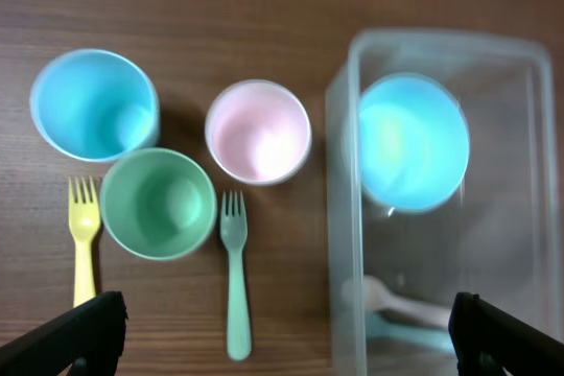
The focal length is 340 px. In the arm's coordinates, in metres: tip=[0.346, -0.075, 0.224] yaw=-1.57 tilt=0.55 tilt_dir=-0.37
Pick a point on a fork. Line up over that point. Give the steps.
Fork: pixel (232, 215)
Where the gripper would land: (234, 237)
Error right in the image ≈ -0.002 m
Error up in the image ≈ 0.020 m
Image right, in the arm's axes = (cos(yaw), sin(yaw)) = (cos(-1.57), sin(-1.57)) = (0.001, -1.000)
Image up, in the arm's axes = (-sin(yaw), cos(yaw)) = (1.000, 0.001)
Move = error right × image right + error up × image up = -0.002 × (0.001, -1.000) + 0.020 × (1.000, 0.001) = (0.020, 0.002) m
Goal = tip + move = (0.346, -0.075) + (0.020, 0.002) = (0.366, -0.073) m
Distance to move = √(0.020² + 0.002²) = 0.02010 m
Lined up before moving (within 0.02 m)? 0.02010 ≥ 0.02, so no
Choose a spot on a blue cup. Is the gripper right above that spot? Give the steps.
Blue cup: pixel (93, 97)
Where the gripper would land: (234, 237)
Error right in the image ≈ -0.118 m
Error up in the image ≈ 0.116 m
Image right, in the arm's axes = (cos(yaw), sin(yaw)) = (cos(-1.57), sin(-1.57)) = (0.001, -1.000)
Image up, in the arm's axes = (-sin(yaw), cos(yaw)) = (1.000, 0.001)
Move = error right × image right + error up × image up = -0.118 × (0.001, -1.000) + 0.116 × (1.000, 0.001) = (0.116, 0.118) m
Goal = tip + move = (0.346, -0.075) + (0.116, 0.118) = (0.462, 0.043) m
Distance to move = √(0.116² + 0.118²) = 0.165 m
Lined up (within 0.02 m)? 0.165 ≥ 0.02, so no
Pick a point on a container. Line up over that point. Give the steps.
Container: pixel (478, 247)
Where the gripper would land: (234, 237)
Error right in the image ≈ 0.277 m
Error up in the image ≈ -0.015 m
Image right, in the arm's axes = (cos(yaw), sin(yaw)) = (cos(-1.57), sin(-1.57)) = (0.001, -1.000)
Image up, in the arm's axes = (-sin(yaw), cos(yaw)) = (1.000, 0.001)
Move = error right × image right + error up × image up = 0.277 × (0.001, -1.000) + (-0.015) × (1.000, 0.001) = (-0.015, -0.277) m
Goal = tip + move = (0.346, -0.075) + (-0.015, -0.277) = (0.331, -0.352) m
Distance to move = √((-0.015)² + (-0.277)²) = 0.277 m
Lined up before moving (within 0.02 m)? 0.277 ≥ 0.02, so no
